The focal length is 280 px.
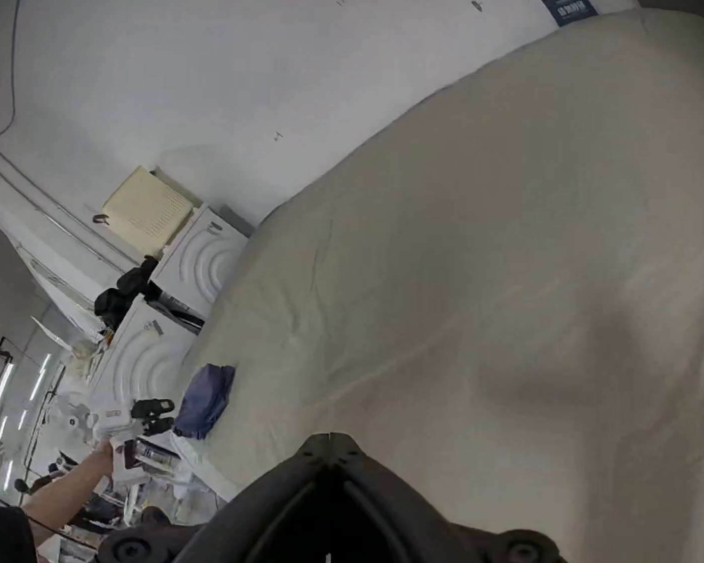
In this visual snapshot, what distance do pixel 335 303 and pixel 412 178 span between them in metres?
0.28

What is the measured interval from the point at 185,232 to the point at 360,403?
1408 mm

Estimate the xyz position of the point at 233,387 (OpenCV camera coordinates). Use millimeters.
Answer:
(-249, 220, 534)

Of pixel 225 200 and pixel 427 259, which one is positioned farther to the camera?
pixel 225 200

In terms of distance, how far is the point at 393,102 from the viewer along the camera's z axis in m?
0.95

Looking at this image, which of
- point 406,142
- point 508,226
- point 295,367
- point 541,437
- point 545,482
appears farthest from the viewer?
point 406,142

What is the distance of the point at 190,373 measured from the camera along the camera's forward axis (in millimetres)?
866

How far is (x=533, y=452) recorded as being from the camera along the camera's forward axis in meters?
0.15

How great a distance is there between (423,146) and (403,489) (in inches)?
25.58

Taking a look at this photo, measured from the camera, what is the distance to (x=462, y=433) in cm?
19.3

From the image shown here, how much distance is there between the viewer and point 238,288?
99.5 cm

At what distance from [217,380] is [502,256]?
0.56 m

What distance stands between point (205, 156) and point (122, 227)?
62.3 cm

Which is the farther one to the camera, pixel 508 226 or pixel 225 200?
pixel 225 200

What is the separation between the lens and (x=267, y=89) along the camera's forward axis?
0.99 metres

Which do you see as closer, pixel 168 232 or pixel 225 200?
pixel 168 232

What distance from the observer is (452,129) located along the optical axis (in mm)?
534

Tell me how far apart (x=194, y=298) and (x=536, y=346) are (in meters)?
1.40

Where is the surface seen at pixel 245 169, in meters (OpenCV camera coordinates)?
(-0.540, -0.597, 1.354)

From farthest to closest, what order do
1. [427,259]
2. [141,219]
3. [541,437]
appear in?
[141,219] > [427,259] > [541,437]

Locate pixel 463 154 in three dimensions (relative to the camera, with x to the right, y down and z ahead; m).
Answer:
(0.190, -0.217, 0.436)

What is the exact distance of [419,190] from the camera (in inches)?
18.48

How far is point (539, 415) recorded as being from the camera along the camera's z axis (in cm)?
16.2
